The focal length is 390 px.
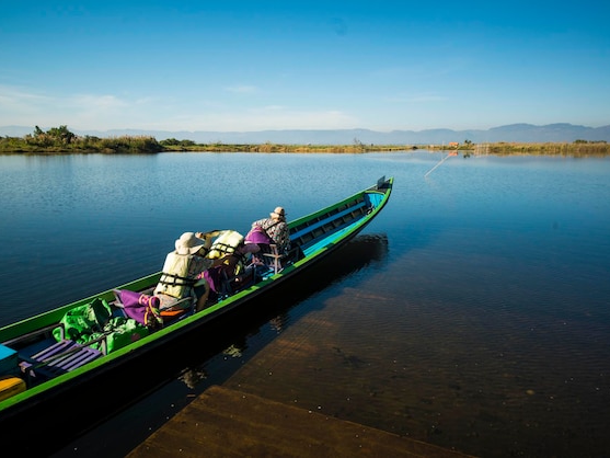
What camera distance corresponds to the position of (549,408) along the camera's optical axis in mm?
6602

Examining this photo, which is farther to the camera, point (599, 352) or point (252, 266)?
point (252, 266)

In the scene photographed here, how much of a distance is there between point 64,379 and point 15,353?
80cm

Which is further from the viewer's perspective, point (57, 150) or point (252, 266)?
point (57, 150)

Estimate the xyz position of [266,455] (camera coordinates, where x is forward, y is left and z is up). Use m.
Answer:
(5.30, 0.52, -3.06)

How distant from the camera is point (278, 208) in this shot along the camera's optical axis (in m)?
11.2

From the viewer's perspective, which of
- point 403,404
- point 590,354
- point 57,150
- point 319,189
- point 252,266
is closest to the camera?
point 403,404

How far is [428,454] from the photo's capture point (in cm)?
544

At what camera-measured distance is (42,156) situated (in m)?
54.5

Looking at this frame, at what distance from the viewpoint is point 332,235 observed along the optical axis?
15.9 meters

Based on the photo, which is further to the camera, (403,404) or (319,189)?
(319,189)

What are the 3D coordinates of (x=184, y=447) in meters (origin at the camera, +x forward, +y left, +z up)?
(5.43, 1.67, -3.03)

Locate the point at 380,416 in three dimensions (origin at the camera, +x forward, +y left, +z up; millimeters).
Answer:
(6257, -1203, -2992)

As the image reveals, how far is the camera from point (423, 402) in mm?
6640

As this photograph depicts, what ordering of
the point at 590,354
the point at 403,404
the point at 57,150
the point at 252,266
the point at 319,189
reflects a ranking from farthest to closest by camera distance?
the point at 57,150, the point at 319,189, the point at 252,266, the point at 590,354, the point at 403,404

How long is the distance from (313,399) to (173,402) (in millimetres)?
2363

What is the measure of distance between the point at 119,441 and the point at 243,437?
1.84m

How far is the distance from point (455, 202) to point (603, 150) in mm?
70309

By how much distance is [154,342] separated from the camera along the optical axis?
6.72m

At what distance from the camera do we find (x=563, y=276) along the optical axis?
12777 mm

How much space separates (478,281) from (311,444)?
347 inches

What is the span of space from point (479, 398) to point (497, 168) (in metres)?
48.6

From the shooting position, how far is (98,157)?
57987mm
